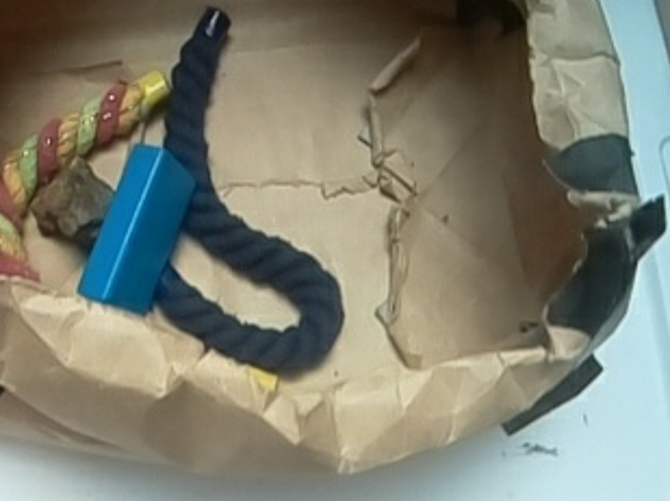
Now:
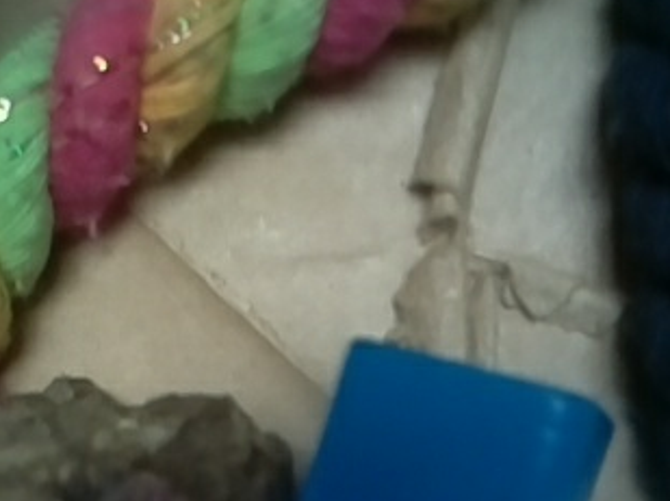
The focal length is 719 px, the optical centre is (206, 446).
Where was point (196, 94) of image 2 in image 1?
[69, 147]
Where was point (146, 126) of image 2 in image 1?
[58, 155]
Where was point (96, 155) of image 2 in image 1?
[47, 161]
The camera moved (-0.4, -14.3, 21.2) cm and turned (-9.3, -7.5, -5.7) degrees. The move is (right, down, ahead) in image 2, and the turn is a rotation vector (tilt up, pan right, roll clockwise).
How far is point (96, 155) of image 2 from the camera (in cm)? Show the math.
In image 1: (47, 161)
Lens distortion: small
Without the rotation = (47, 161) rotated by (9.3, 7.5, 5.7) degrees = (171, 11)
Parallax in y = 11 − 155 = -144 px
Pixels from centre = 11 − 446 = -435 px
Depth = (focal length × move down − pixels from centre × move ahead) / parallax = (719 × (-14.3) − (-435) × 21.2) / (-144) = (-10281.7 − (-9222)) / (-144) = -1059.7 / (-144) = 7.4 cm
